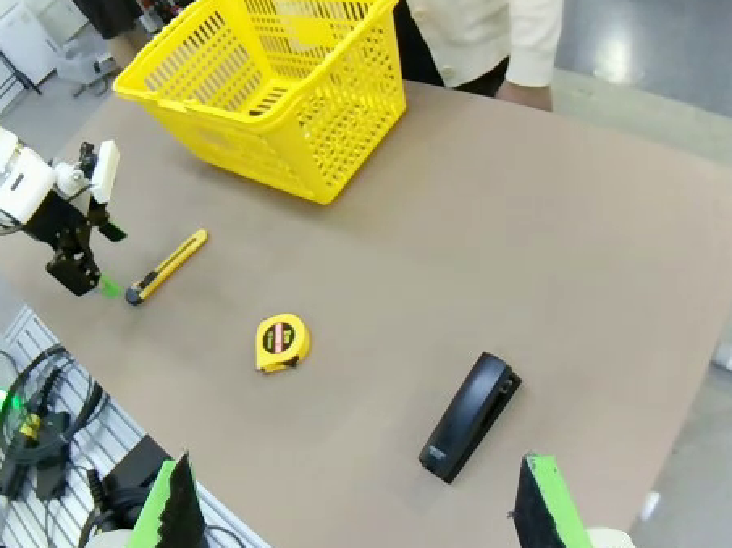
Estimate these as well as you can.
Q1. Turning the picture a quarter turn clockwise, is the yellow tape measure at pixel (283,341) then above or below the black stapler?
A1. above

Q2. If the black stapler rolls and bumps the yellow tape measure, does the yellow tape measure get pushed right or left as the camera sees it?
A2. left

